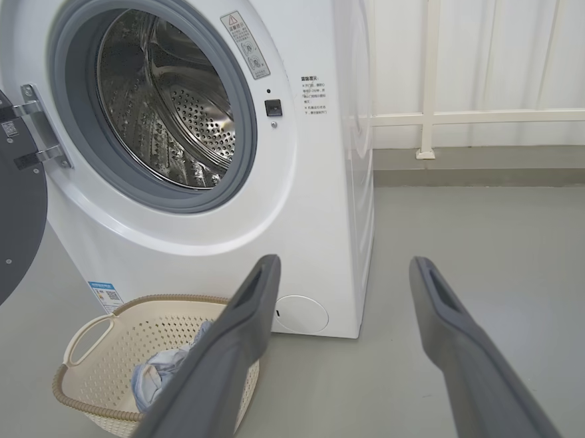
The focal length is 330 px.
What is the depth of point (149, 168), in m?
0.593
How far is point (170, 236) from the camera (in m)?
0.587
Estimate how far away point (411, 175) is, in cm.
116.9
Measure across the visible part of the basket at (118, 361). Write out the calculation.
True size ≈ 21.8 cm
Opposite edges: (82, 411), (169, 295)
Apparent size = sqrt((169 - 82)^2 + (411 - 295)^2) = 145 px
